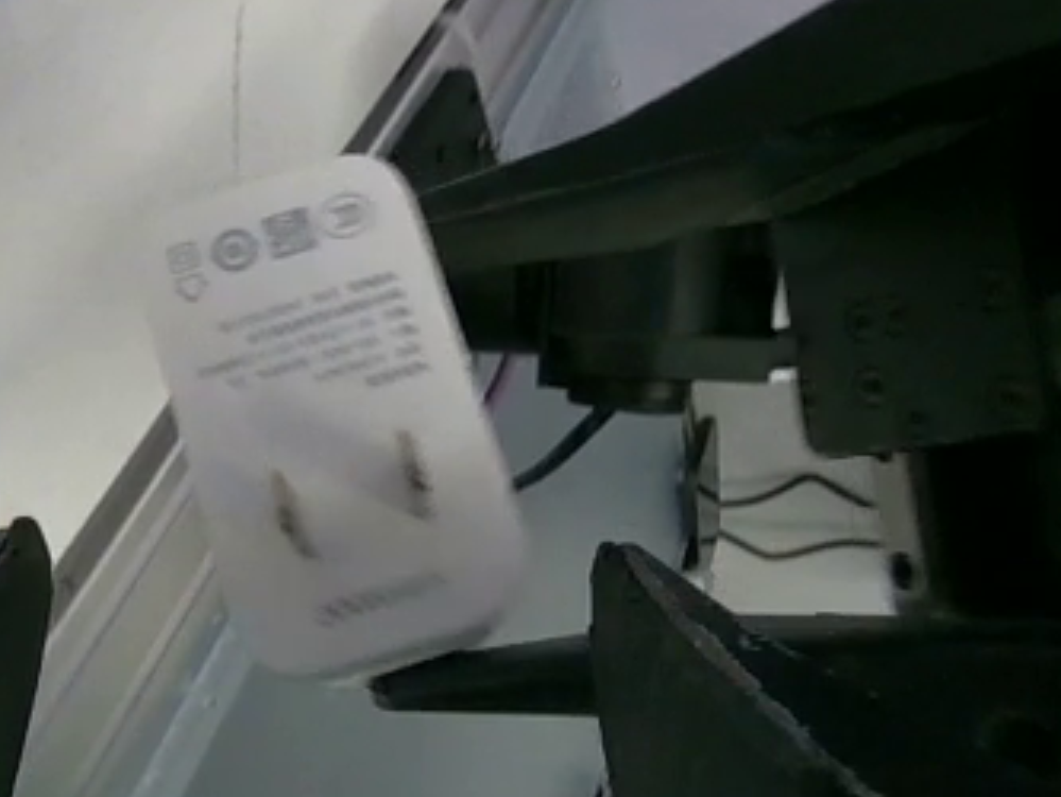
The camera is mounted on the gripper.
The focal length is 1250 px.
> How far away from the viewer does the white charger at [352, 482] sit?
The white charger at [352, 482] appears at a camera distance of 0.13 m.
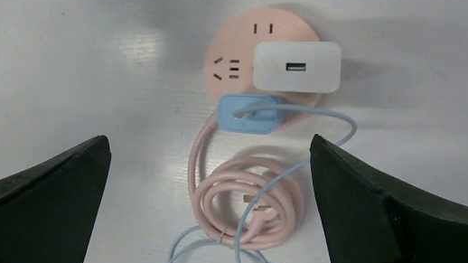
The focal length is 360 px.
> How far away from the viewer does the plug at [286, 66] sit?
The plug at [286, 66] appears at a camera distance of 0.23 m.
